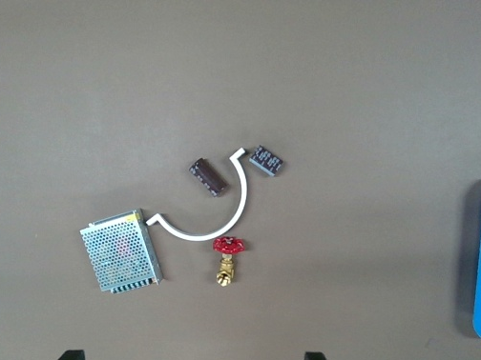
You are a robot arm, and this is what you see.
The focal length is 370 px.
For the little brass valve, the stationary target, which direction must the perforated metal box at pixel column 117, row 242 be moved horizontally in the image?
Right
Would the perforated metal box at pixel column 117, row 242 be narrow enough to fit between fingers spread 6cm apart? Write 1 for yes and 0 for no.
0
